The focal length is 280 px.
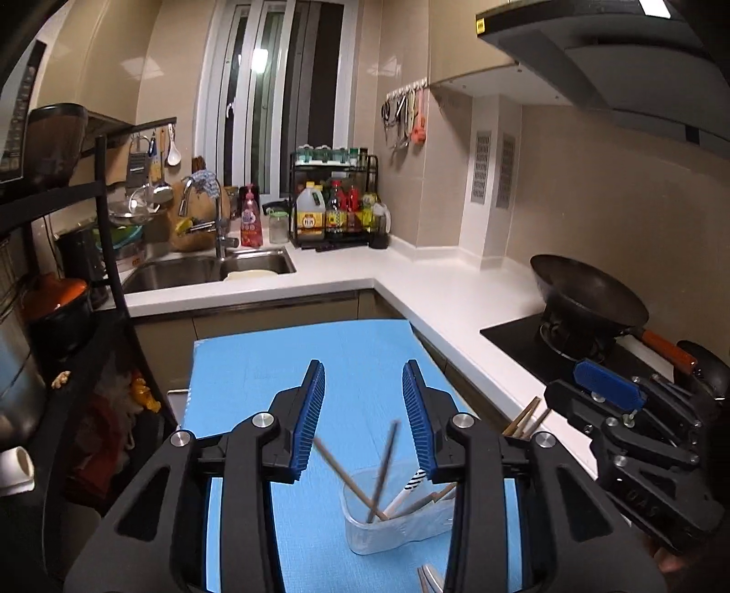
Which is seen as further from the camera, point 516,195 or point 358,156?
point 358,156

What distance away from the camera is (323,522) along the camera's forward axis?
27.3cm

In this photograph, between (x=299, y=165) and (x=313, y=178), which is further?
(x=313, y=178)

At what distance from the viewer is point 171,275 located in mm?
980

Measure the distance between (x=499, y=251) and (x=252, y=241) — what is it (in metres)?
1.07

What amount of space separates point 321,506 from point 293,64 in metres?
1.65

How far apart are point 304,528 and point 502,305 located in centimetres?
75.6

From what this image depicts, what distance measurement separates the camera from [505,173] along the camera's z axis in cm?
90.9

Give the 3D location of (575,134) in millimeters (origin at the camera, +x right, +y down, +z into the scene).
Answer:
(723, -557, 639)

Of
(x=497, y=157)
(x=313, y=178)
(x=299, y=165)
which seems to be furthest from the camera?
(x=313, y=178)

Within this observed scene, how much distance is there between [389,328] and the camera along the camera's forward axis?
70.1cm

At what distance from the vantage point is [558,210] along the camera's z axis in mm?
793

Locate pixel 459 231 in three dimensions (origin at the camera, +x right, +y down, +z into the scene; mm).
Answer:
(395, -275, 1111)

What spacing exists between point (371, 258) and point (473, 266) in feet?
1.36

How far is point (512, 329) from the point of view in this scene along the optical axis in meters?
0.63

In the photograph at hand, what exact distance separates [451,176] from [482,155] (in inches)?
6.13

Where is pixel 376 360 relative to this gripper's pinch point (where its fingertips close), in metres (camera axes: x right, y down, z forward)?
(0.025, 0.102, 0.460)

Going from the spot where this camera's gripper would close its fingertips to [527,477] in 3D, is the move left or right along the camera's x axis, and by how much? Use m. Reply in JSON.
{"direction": "right", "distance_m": 0.045}

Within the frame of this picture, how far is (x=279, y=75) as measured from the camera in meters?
1.03

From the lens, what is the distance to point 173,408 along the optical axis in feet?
2.56

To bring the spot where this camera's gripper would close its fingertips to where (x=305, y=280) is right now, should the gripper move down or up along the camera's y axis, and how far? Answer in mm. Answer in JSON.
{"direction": "up", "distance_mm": 84}

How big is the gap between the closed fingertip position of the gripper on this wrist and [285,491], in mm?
317

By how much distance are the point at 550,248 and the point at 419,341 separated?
63.2 cm

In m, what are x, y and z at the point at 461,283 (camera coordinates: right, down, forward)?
(0.324, -0.044, 0.906)

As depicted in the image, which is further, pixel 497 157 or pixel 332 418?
pixel 497 157

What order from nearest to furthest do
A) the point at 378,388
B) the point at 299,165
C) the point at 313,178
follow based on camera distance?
the point at 378,388 → the point at 299,165 → the point at 313,178

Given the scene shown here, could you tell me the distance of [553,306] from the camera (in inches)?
20.47
